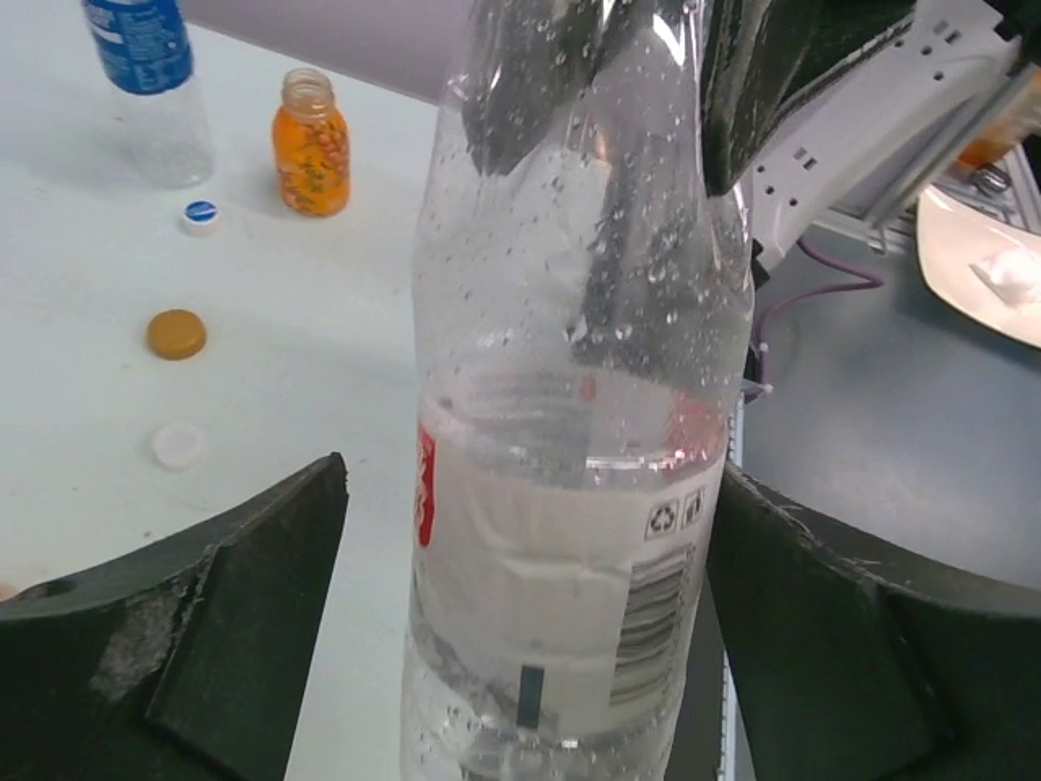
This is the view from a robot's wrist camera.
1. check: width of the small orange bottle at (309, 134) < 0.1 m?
Yes
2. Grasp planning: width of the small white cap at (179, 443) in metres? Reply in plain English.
0.035 m
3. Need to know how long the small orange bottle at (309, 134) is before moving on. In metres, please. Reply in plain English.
0.119 m end to end.
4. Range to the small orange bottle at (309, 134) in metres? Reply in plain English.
0.509 m from the camera.
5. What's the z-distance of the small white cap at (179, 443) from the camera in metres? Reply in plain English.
It's 0.440 m away.
